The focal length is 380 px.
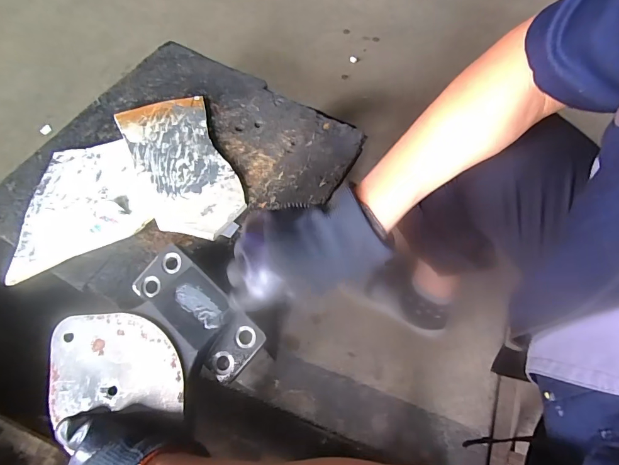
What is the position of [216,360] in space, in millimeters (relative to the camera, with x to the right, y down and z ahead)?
(-89, 122, 362)

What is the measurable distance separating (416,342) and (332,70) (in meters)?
0.74

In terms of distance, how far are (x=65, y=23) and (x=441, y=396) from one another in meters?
1.41

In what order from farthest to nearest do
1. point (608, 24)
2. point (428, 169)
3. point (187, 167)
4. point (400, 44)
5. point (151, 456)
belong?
point (400, 44) → point (187, 167) → point (428, 169) → point (151, 456) → point (608, 24)

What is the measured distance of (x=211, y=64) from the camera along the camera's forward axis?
0.57 m

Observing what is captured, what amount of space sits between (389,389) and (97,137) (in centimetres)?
60.8

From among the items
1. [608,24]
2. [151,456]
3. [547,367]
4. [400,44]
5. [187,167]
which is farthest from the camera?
[400,44]

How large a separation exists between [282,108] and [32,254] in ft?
1.16

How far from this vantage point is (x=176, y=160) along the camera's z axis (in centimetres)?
46.5

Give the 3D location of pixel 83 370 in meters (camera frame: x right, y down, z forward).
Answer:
(-0.211, 0.129, 0.354)

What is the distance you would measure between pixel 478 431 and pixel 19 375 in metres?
0.83

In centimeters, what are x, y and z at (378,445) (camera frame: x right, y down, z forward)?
(11.6, 35.8, 64.0)

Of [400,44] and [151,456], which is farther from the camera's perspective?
[400,44]

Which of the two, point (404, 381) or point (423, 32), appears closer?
point (404, 381)

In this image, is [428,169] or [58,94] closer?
[428,169]

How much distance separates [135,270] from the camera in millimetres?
419

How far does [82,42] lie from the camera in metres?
1.09

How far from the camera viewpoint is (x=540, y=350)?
217 mm

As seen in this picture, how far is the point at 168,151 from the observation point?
47.1cm

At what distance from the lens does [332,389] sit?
0.67 metres

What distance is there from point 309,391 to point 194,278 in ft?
1.28

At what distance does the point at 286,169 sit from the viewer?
0.48 metres

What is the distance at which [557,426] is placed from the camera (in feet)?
0.67
